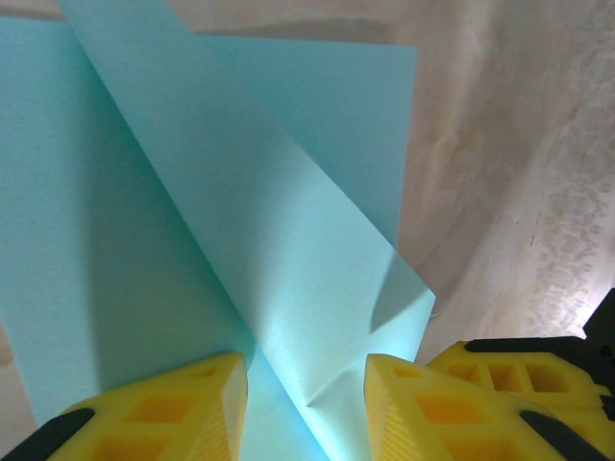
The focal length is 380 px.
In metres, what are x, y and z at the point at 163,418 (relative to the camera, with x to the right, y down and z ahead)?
(-0.027, 0.036, 0.073)

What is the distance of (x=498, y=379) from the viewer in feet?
0.414

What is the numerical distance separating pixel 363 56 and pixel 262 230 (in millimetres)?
55

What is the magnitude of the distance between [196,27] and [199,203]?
0.105 feet

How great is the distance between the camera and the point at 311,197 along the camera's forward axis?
0.272ft

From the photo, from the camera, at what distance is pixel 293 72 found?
0.277 ft

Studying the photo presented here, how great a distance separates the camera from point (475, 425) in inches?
2.37

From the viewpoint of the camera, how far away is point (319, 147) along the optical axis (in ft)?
0.311

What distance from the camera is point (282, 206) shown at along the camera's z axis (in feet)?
0.262

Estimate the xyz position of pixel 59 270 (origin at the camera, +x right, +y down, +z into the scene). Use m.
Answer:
(-0.041, 0.006, 0.063)

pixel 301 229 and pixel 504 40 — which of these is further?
pixel 504 40

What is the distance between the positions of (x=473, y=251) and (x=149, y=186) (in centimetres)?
14.7

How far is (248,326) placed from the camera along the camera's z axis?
88 mm

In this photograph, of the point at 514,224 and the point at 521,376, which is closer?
the point at 521,376

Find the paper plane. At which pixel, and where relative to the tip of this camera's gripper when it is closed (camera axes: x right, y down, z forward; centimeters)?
(241, 241), offset (-1.3, -3.3, -1.6)

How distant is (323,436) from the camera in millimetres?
120

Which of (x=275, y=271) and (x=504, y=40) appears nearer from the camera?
(x=275, y=271)

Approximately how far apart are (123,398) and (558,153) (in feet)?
0.818
